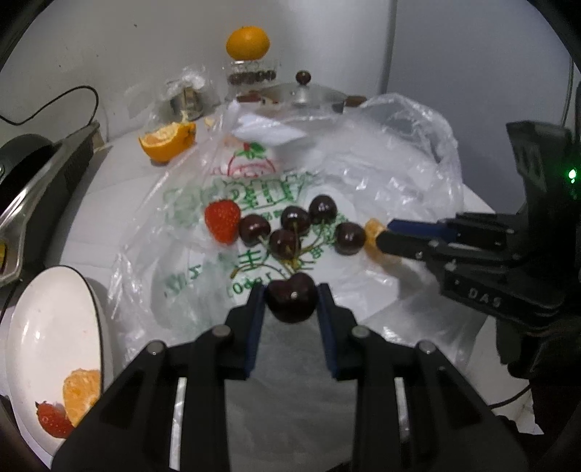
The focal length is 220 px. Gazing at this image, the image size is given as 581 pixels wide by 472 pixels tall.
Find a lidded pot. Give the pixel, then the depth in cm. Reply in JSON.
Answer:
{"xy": [309, 96], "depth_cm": 33.4}

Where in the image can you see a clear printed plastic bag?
[181,242]

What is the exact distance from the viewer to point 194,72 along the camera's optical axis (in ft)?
1.17

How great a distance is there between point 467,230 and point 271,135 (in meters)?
0.20

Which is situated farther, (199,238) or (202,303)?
(199,238)

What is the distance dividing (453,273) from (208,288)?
16.8 centimetres

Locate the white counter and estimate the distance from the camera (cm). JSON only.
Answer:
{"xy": [120, 189], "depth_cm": 25.8}

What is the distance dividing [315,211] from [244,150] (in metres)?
0.09

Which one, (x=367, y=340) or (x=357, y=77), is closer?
(x=367, y=340)

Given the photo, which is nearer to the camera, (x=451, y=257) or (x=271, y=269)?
(x=451, y=257)

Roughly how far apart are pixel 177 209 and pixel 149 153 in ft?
0.54

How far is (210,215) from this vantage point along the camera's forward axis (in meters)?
0.18

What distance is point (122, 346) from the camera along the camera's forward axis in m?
0.12

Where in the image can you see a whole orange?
(248, 42)

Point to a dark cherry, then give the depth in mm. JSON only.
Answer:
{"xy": [291, 303], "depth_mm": 107}

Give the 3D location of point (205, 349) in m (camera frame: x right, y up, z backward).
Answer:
(-0.029, -0.040, -0.066)

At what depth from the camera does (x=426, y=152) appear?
20.1 centimetres

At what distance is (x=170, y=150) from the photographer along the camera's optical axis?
0.27m

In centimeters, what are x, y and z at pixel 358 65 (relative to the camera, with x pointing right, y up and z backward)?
(24.9, 61.0, -60.1)

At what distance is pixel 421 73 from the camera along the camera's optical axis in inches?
14.40

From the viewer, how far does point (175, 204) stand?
180 mm

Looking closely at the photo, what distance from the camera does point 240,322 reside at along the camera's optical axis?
3.38 inches

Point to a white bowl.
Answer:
[43,333]
